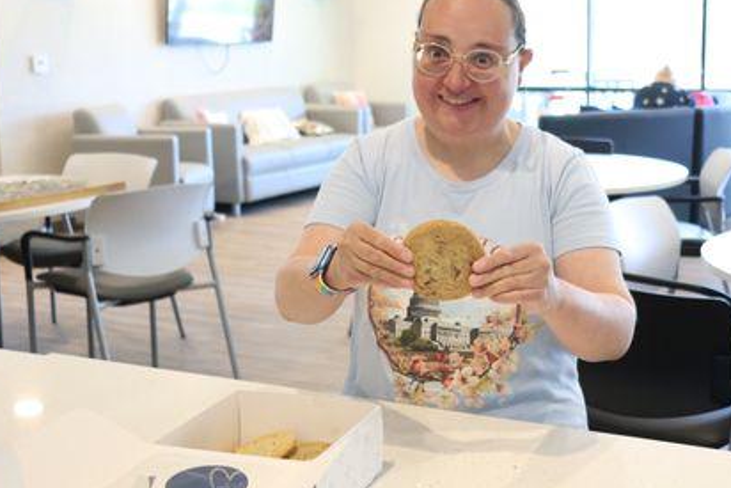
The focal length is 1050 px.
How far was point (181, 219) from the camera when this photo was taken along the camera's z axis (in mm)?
3863

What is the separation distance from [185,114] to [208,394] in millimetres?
7226

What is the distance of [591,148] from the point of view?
18.4ft

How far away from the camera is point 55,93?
762 centimetres

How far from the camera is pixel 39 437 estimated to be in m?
1.13

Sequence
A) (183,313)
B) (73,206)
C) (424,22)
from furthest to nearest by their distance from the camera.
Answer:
(183,313), (73,206), (424,22)

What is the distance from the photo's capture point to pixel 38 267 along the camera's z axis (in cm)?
410

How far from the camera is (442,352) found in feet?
5.31

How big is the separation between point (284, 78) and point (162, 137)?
312 centimetres

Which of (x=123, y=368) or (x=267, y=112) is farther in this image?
(x=267, y=112)

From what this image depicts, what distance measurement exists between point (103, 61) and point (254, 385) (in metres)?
6.97

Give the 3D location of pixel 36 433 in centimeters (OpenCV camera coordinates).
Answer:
(-35, 20, 114)

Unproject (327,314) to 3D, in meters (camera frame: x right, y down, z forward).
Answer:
(-0.06, 0.11, 1.63)

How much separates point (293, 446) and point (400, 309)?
0.45m

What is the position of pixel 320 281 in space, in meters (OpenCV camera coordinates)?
(-0.06, 0.05, 1.50)

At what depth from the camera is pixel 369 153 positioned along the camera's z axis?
175cm

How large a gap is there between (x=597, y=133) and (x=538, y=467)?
18.4ft

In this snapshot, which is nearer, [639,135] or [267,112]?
[639,135]

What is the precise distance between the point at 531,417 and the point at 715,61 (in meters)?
9.09

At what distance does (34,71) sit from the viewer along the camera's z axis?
24.3 feet

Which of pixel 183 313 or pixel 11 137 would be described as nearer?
pixel 183 313

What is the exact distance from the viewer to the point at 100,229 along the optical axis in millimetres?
3668

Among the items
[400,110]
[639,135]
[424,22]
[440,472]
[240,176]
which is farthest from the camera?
[400,110]
